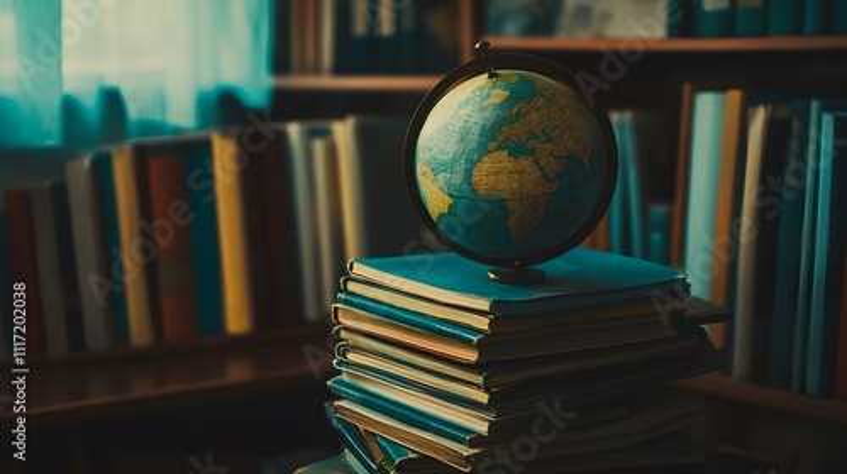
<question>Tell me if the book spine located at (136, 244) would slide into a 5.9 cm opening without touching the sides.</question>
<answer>Yes</answer>
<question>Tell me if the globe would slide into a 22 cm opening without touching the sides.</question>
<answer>Yes</answer>
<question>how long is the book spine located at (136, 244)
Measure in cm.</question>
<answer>~20 cm</answer>
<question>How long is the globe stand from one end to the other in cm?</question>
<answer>~5 cm</answer>
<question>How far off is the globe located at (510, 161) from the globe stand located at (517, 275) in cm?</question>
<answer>~11 cm</answer>
